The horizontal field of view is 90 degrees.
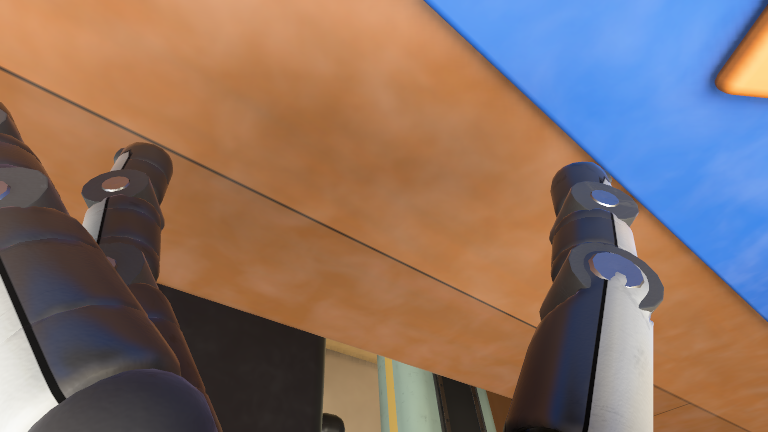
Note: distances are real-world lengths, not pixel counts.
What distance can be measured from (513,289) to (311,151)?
0.629ft

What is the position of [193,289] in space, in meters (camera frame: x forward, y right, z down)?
(0.272, -0.135, 0.052)

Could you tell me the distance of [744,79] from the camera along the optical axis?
0.17 metres

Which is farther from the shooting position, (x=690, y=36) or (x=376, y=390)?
(x=376, y=390)

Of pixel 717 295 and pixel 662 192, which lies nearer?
pixel 662 192

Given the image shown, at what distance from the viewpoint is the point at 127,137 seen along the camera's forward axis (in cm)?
18.9

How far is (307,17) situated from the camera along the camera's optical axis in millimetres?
157

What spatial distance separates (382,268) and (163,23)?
0.606ft

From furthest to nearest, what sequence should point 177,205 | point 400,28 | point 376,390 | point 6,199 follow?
point 376,390, point 177,205, point 400,28, point 6,199

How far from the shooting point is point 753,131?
20.1cm

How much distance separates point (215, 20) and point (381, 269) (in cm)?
17.7

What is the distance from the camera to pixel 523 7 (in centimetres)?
15.3

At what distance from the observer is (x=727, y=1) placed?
15.6 centimetres

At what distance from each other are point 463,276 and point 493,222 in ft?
0.18

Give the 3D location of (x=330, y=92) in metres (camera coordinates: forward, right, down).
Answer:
(0.180, -0.025, -0.058)

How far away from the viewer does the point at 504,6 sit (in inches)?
5.99

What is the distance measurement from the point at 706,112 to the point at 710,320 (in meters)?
0.26

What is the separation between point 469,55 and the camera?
17.2 centimetres

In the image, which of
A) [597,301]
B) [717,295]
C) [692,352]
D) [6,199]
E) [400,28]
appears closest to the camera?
[6,199]

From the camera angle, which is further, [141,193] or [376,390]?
[376,390]

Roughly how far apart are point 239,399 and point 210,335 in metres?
0.10

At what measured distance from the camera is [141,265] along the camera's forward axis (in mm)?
83

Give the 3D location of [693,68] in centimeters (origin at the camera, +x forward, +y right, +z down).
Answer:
(17.5, 14.1, -6.7)
